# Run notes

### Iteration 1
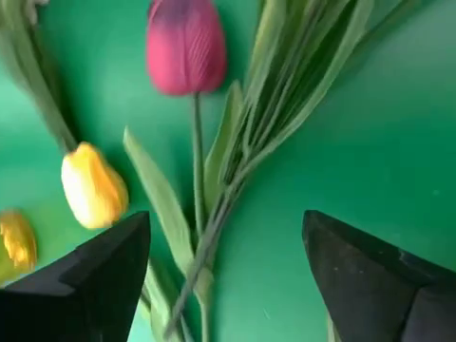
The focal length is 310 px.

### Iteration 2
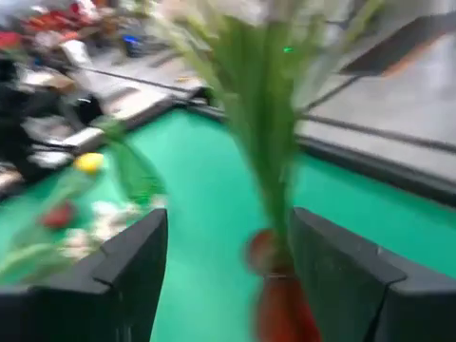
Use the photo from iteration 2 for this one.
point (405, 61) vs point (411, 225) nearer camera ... point (411, 225)
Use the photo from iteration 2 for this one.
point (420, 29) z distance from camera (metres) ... 2.871
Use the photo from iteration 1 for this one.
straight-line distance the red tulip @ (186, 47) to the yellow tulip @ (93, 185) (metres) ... 0.097
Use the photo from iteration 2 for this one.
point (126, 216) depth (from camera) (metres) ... 0.432
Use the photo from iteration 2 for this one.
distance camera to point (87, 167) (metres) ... 0.572
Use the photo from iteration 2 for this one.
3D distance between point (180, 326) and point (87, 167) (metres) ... 0.402
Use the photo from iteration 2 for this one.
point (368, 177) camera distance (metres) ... 0.369
